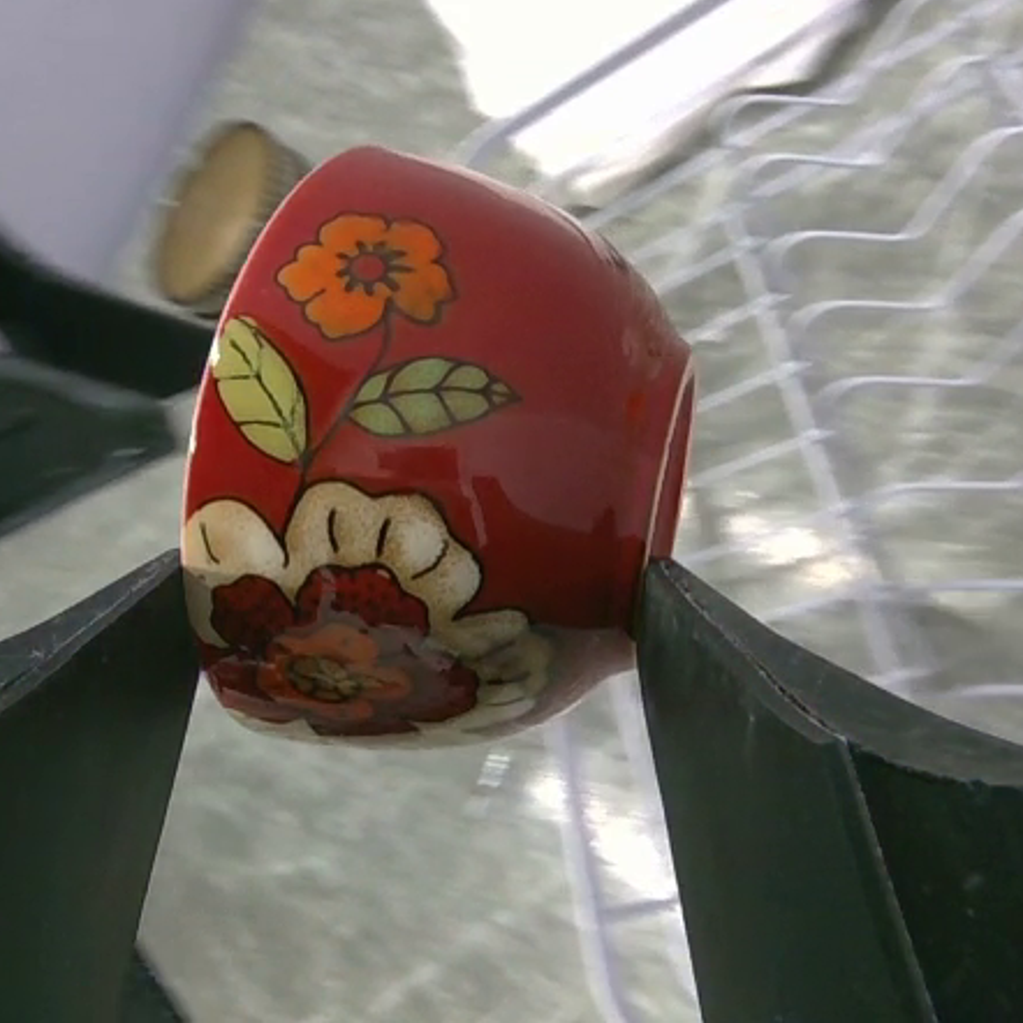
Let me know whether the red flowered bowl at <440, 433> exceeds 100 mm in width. No.
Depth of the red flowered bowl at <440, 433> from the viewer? Roughly 126 mm.
